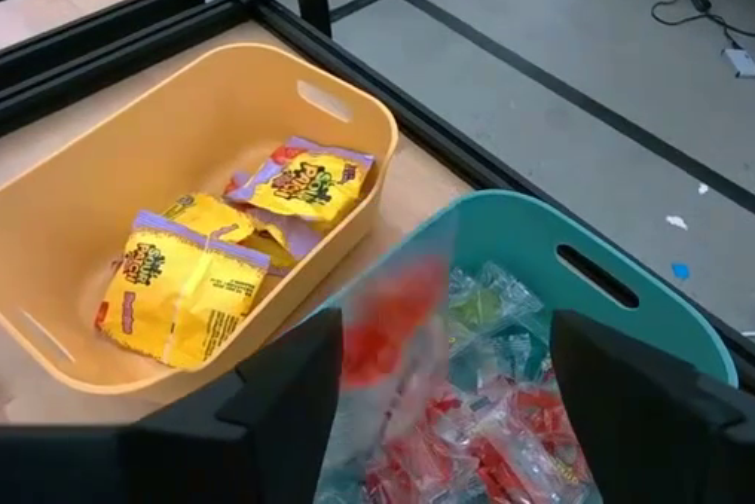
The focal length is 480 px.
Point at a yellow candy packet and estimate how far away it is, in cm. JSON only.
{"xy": [188, 275], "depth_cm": 26.3}
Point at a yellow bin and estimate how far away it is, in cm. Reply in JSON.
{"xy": [39, 237], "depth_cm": 25.8}
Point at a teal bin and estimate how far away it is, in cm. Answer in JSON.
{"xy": [501, 228], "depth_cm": 25.4}
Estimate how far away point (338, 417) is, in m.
0.223
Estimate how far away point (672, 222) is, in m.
1.365
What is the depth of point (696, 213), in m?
1.381
